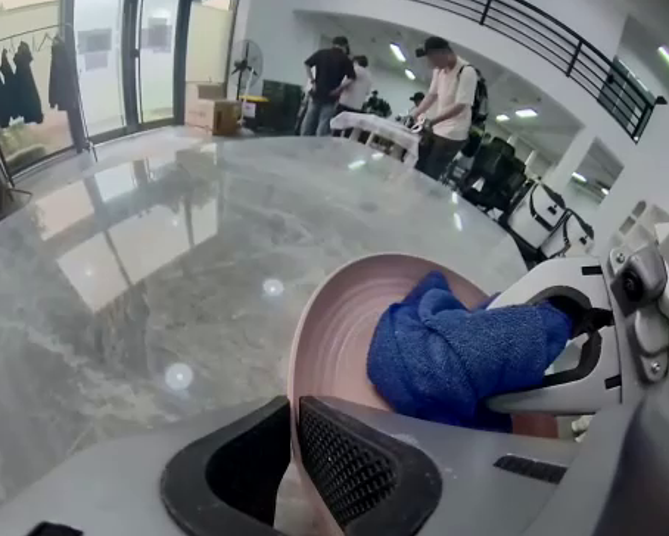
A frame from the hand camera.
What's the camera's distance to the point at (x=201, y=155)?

318 millimetres

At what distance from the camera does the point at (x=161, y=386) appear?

91 millimetres

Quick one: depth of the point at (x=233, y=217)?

221 millimetres

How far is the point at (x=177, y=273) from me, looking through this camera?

148 millimetres

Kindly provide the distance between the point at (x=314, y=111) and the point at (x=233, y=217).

3449 millimetres

